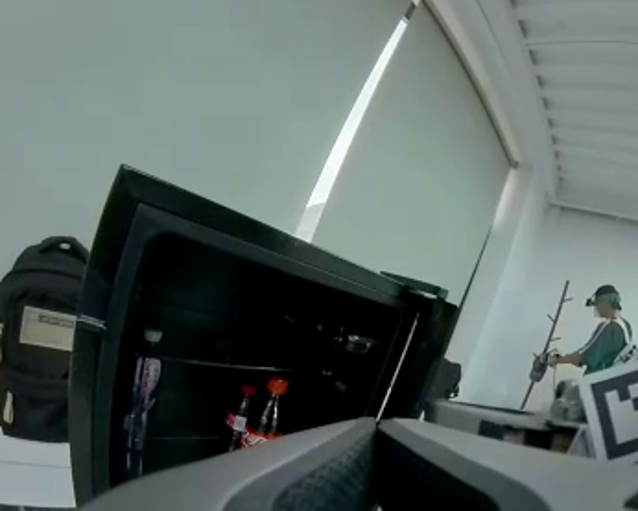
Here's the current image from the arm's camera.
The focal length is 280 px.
Quick one: depth of the bottles at pixel <270, 414>? Measure in metres. Write 'missing' for anything that's not in the picture. Answer: Approximately 0.41 m
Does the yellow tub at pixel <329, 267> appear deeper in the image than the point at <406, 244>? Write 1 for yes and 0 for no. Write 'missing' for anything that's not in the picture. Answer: missing
